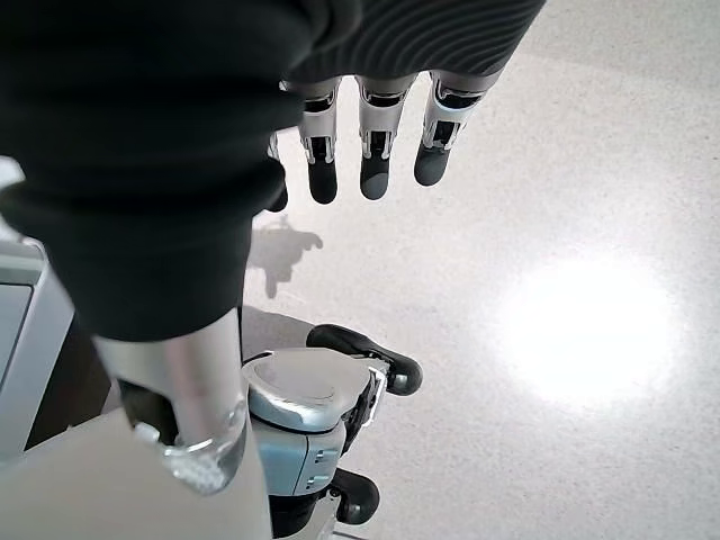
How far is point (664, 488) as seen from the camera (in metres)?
0.441

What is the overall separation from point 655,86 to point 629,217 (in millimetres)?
181

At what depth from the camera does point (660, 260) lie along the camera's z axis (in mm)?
457

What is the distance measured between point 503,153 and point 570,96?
117 millimetres

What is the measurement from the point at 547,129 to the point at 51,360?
823 millimetres

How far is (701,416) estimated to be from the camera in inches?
17.17

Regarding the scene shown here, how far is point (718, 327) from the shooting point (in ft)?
1.437

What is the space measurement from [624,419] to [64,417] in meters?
0.875

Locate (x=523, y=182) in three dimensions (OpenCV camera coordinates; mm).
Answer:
(247, -132, 509)

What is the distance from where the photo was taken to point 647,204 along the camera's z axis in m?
0.462

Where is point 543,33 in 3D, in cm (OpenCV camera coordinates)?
(28.0, -35.7, 51.3)

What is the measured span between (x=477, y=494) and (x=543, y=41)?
0.672 meters

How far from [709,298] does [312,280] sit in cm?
55.1

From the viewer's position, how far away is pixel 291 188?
0.623 meters

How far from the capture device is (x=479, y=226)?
523 millimetres

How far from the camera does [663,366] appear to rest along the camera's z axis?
451mm

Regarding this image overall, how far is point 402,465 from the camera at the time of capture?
0.535m

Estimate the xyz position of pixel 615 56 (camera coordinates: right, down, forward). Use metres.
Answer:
(0.364, -0.303, 0.480)
